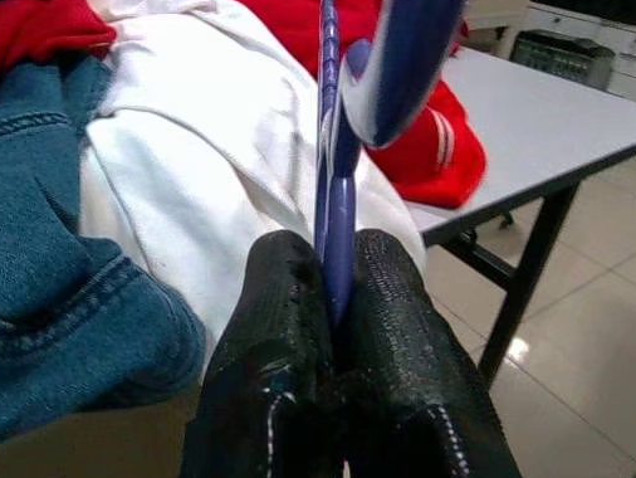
Along the camera's viewing axis, the spot at pixel (69,345) is 15 cm out.
For the spot at pixel (29,245) versus the spot at pixel (128,71), the deeper object is the spot at pixel (128,71).
From the viewpoint of this photo, the spot at pixel (373,145) is 6 cm away.
From the viewpoint of this photo, the spot at pixel (268,73) is 29 cm away.
The real-world distance between the spot at pixel (128,71) and the spot at pixel (268,73) is approximately 8 cm.
In camera coordinates, the spot at pixel (332,175) has a depth of 8 cm.
